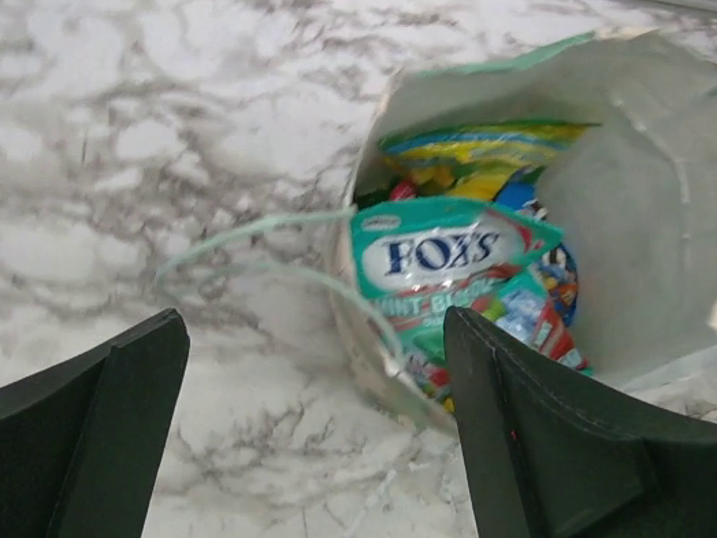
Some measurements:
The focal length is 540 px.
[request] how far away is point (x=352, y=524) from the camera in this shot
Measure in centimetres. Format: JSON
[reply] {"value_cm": 41.2}
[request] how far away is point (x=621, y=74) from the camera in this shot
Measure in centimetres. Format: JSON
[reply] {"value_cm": 28.8}
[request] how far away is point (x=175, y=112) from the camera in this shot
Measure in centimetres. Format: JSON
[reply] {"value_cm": 46.6}
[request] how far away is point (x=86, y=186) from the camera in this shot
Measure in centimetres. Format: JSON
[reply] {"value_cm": 42.6}
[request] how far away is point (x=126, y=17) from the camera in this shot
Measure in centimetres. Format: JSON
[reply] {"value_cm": 47.9}
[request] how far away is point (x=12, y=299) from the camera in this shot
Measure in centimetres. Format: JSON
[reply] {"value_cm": 38.8}
